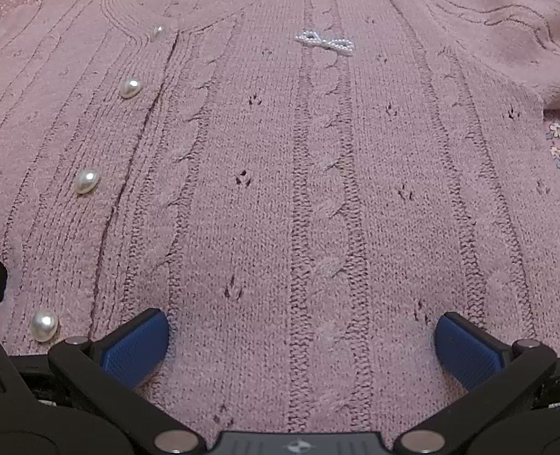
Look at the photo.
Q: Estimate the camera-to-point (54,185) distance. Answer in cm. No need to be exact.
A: Roughly 18 cm
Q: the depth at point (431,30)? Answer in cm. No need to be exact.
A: Roughly 26 cm
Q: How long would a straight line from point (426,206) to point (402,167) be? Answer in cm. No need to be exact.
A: Roughly 2 cm
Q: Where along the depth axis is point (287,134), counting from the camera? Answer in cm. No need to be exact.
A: Roughly 20 cm
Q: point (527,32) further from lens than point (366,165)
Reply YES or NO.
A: YES
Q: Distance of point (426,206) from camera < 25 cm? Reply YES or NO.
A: YES
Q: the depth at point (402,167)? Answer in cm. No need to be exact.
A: Roughly 18 cm
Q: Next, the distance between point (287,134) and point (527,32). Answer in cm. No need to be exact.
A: Roughly 24 cm
